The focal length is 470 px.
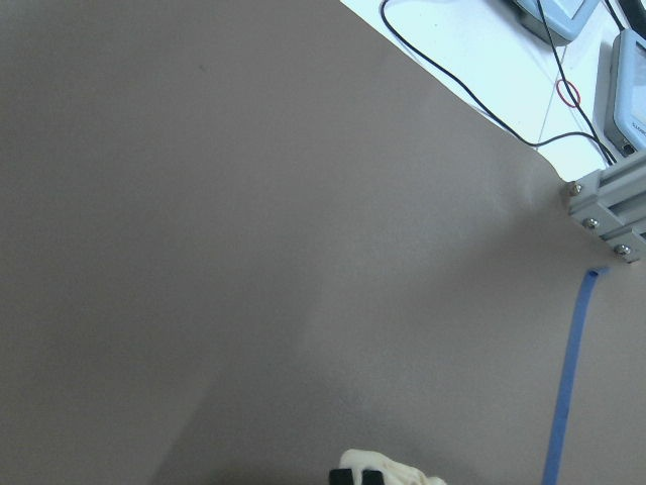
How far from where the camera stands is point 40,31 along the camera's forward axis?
0.724 feet

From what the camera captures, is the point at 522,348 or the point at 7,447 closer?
the point at 7,447

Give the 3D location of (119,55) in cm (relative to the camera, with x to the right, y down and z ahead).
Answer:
(-10.2, -9.5, 23.4)

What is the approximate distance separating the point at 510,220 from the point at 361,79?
13.4 cm

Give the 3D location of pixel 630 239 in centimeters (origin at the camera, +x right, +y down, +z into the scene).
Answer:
(21.4, -0.4, 32.7)

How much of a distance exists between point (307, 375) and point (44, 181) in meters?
0.142

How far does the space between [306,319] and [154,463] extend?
8.7cm

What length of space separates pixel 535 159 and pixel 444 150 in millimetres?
84

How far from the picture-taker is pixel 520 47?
58.7cm

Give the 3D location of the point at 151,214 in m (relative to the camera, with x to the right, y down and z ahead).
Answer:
(-0.078, -0.014, 0.213)

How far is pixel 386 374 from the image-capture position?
0.234 meters

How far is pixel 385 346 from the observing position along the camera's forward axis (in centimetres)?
24.0

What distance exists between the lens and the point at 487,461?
24.1 centimetres

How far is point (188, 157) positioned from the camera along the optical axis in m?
0.230

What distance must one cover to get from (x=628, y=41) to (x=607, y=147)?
195 mm

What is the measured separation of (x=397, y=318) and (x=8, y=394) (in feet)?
0.566

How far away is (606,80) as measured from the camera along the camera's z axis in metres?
0.651

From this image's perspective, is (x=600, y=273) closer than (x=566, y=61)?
Yes

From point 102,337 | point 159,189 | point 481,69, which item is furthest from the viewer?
point 481,69

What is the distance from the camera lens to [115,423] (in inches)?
7.05

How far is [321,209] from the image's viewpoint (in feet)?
0.827

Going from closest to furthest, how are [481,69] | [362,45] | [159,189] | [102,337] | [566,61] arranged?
[102,337]
[159,189]
[362,45]
[481,69]
[566,61]

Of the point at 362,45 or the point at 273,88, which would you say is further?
the point at 362,45
